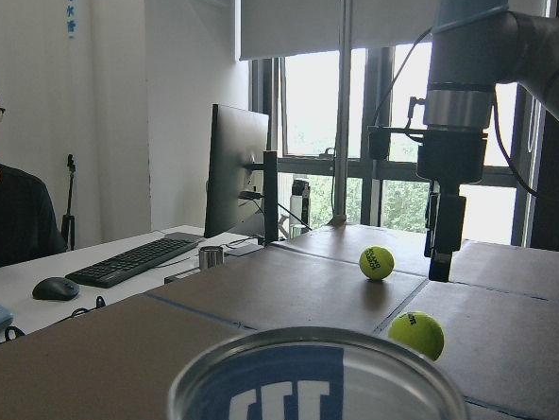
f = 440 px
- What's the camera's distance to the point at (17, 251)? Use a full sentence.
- The distance between the camera and the point at (17, 251) comes out to 1.296 meters.
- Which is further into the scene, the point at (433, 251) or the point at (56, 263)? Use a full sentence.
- Out of the point at (433, 251) and the point at (56, 263), the one further from the camera is the point at (56, 263).
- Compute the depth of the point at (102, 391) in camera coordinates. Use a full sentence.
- Measured from the camera, the point at (102, 391) is 0.487 meters away.
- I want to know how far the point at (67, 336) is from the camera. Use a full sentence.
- The camera sees the point at (67, 336) at a depth of 0.616 meters.
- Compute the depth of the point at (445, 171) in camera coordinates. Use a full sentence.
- The z-distance from the camera to the point at (445, 171) is 0.460 meters.
